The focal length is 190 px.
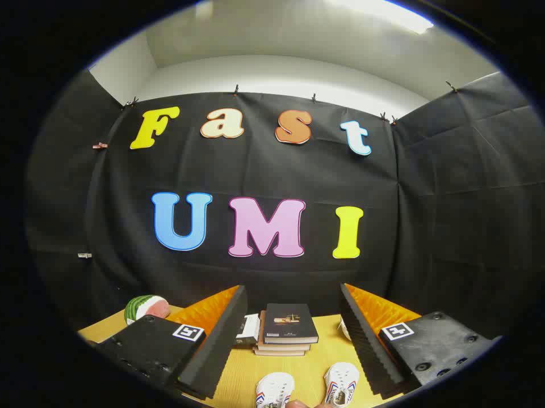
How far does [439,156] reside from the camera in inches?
28.69

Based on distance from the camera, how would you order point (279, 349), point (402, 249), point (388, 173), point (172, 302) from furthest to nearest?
point (388, 173), point (402, 249), point (172, 302), point (279, 349)

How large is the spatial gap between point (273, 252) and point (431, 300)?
951 mm

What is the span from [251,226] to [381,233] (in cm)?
75.7

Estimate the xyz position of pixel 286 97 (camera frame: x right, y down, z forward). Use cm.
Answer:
(6.7, -83.2, 107.3)

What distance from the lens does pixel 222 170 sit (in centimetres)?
93.8

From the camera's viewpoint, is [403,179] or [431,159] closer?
[431,159]

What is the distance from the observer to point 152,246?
82.8 centimetres

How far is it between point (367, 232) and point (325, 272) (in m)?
0.35

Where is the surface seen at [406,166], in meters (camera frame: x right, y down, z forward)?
(0.879, -0.304, 0.983)

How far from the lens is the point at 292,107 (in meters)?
1.06

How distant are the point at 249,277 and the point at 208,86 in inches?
64.60

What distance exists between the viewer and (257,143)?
98.0 cm

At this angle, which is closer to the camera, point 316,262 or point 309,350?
point 309,350

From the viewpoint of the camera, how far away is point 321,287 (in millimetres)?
875

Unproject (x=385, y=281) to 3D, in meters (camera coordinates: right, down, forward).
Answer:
(0.700, 0.563, 0.919)

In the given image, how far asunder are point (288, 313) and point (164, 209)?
818mm

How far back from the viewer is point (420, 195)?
853 mm

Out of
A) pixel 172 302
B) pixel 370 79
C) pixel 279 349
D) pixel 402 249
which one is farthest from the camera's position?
pixel 370 79

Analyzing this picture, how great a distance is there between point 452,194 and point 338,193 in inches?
26.37

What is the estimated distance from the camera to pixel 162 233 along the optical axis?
2.804 feet

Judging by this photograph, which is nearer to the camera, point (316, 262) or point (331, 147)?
point (316, 262)

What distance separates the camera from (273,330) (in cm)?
46.2
